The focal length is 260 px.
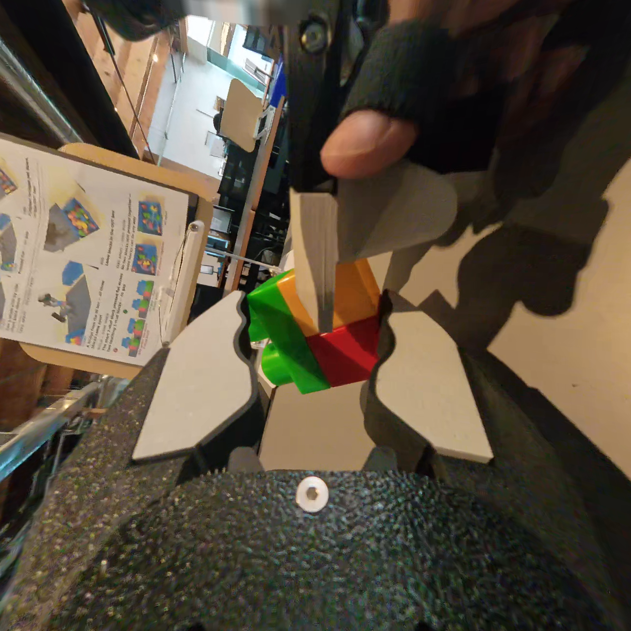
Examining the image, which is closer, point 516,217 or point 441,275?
point 516,217

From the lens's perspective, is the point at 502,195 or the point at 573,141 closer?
the point at 573,141

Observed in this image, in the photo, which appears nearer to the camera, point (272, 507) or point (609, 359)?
point (272, 507)

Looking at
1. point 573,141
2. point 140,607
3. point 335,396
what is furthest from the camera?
point 335,396

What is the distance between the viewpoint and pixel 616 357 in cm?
8.3

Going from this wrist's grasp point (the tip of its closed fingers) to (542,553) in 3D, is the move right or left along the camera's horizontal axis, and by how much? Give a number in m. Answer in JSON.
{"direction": "right", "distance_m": 0.039}

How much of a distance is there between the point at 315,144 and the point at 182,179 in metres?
0.416

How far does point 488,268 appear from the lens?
12.8cm

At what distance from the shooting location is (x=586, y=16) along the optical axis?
11.1 cm

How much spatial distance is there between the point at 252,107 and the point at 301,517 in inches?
84.81

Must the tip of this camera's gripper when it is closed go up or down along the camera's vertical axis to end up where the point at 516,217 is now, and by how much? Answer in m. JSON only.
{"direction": "up", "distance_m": 0.033}

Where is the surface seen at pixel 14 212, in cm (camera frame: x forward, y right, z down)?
(38.7, -44.0, -15.0)

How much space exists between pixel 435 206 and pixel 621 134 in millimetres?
71

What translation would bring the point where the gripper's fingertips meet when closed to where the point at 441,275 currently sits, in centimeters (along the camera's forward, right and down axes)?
(1.0, 7.4, -1.2)

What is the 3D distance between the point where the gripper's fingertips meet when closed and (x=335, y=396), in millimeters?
121

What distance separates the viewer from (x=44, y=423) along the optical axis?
3947 millimetres

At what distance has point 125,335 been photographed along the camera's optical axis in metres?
0.423

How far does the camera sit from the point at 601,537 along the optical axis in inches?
3.04

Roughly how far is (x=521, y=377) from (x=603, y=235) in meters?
0.057

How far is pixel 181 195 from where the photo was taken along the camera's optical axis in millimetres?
394

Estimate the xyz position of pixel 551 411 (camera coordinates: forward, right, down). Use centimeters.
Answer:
(9.4, 8.4, 3.4)

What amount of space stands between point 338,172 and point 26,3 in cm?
387.2

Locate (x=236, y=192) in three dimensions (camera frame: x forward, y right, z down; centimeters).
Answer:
(225.0, -66.9, -104.6)

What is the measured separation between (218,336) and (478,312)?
11.8cm

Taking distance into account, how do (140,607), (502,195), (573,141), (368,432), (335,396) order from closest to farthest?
(140,607) < (368,432) < (573,141) < (502,195) < (335,396)

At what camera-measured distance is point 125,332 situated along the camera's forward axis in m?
0.423

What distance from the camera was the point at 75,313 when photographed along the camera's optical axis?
0.412 meters
